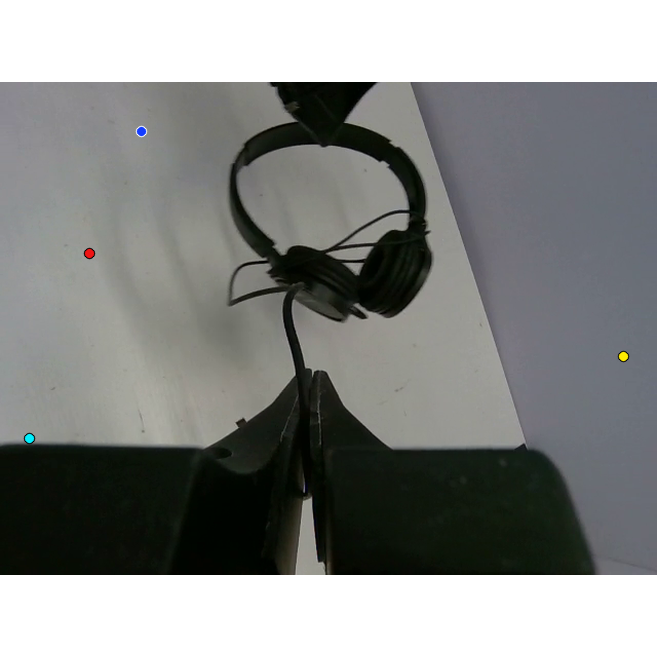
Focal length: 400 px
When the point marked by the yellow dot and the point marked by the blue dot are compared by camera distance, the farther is the point marked by the yellow dot.
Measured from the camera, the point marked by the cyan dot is 325 millimeters away.
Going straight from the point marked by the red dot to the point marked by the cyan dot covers 171 millimeters.
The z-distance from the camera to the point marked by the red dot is 376 millimeters.
